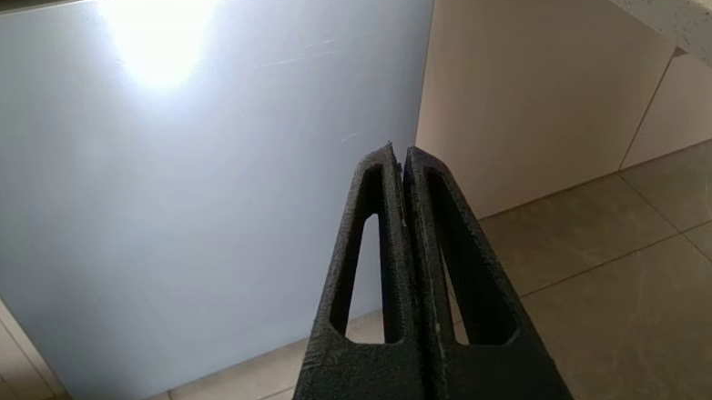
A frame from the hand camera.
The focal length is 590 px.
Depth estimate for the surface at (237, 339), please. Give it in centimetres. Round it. Its depth is about 105 cm.
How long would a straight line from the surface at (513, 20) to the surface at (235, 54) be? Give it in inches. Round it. Roughly 18 in in a straight line.
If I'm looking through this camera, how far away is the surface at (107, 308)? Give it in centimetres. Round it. 86 cm from the camera.
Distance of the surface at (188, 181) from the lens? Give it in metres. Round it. Roughly 0.76 m from the viewpoint.
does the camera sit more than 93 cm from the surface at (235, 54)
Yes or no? no
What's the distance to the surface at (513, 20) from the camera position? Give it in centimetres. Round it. Roughly 90 cm.
